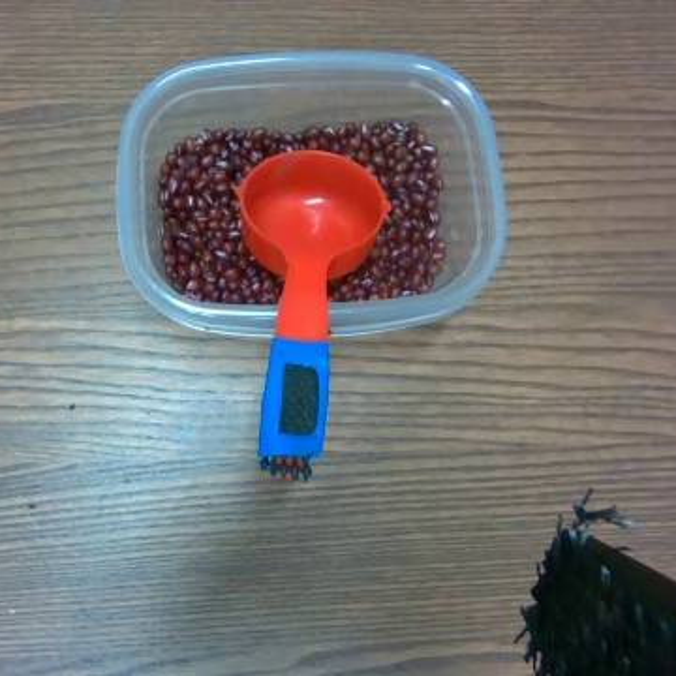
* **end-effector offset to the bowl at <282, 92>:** 1.3 cm to the right, then 5.7 cm up, then 21.9 cm forward.
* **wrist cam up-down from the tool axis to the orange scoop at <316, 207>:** 0.5 cm up.
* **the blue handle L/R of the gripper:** Right.
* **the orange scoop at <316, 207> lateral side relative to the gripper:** Right.
